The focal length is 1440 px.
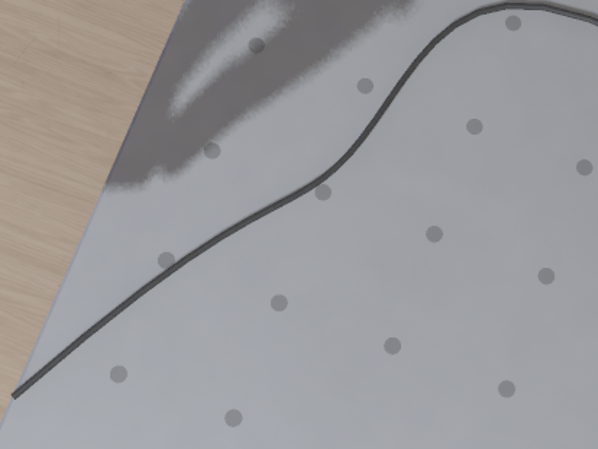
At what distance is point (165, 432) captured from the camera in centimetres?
70.4

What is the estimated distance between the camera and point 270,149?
0.730 meters

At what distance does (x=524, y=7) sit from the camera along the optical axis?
0.738 m

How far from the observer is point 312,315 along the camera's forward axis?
2.340ft

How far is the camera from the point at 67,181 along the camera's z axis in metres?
1.541
